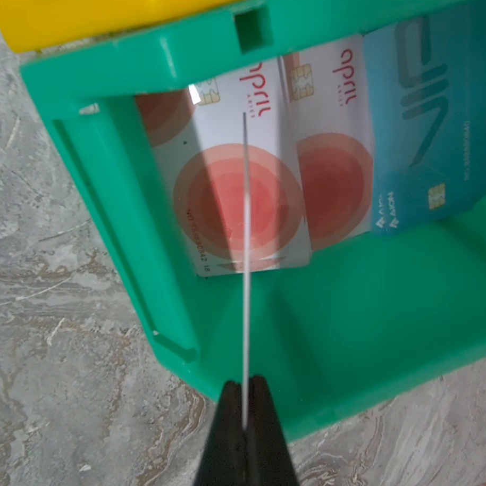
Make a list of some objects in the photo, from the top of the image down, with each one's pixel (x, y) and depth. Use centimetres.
- white red card: [326, 90], 14.0 cm
- white red card: [198, 149], 13.9 cm

